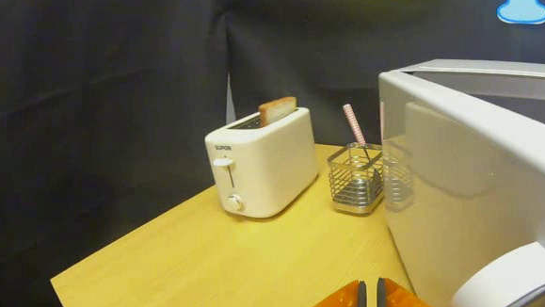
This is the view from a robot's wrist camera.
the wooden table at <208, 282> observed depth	15.0 in.
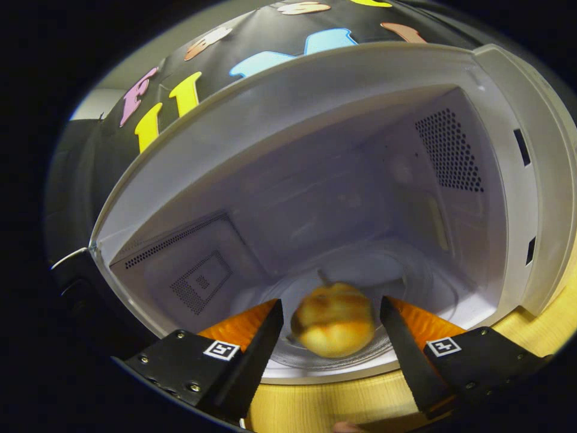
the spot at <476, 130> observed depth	2.1 in.
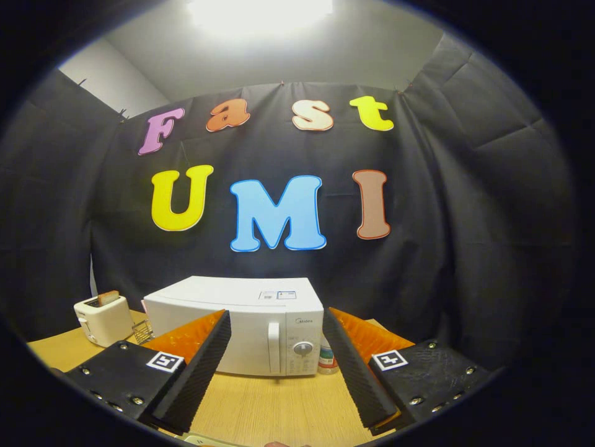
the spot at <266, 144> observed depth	30.3 in.
